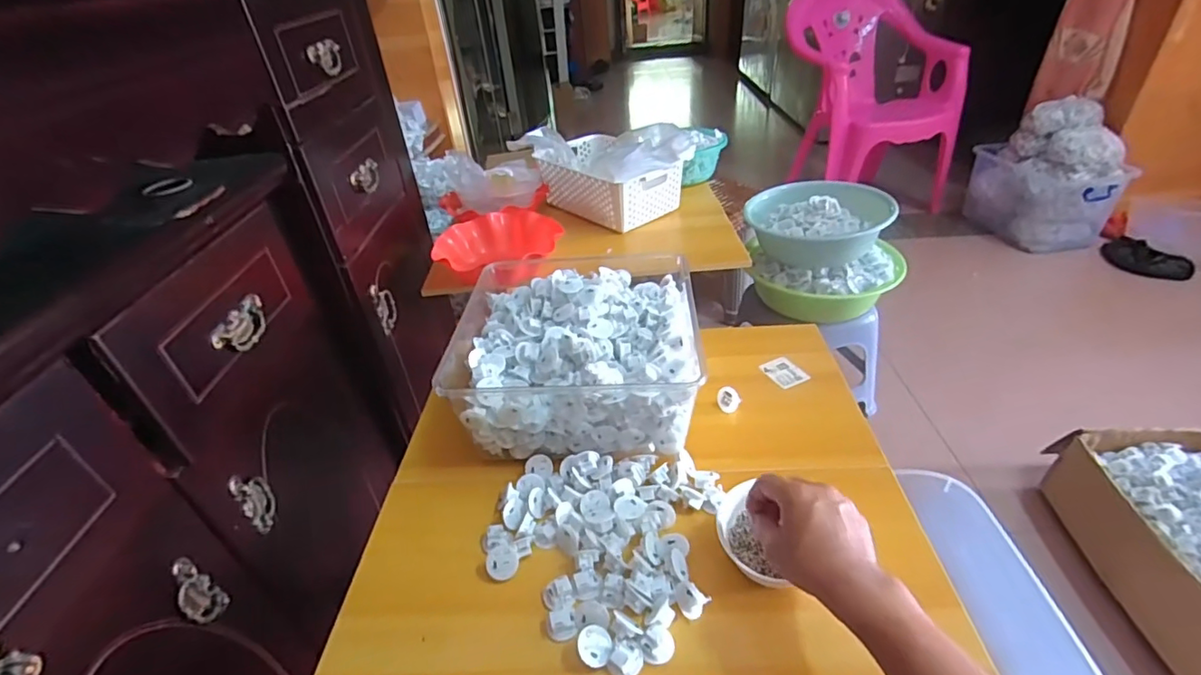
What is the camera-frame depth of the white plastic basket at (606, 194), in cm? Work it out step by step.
Edge pixels: (536, 157), (679, 206)
Physical size parallel to the image plane ≈ 33.3 cm
Apparent size = √((679 - 536)² + (206 - 157)²) = 151 px
Focal length ≈ 550 px
Distance from the camera = focal length × physical size / apparent size = 550 × 33.3 / 151 = 121.3 cm
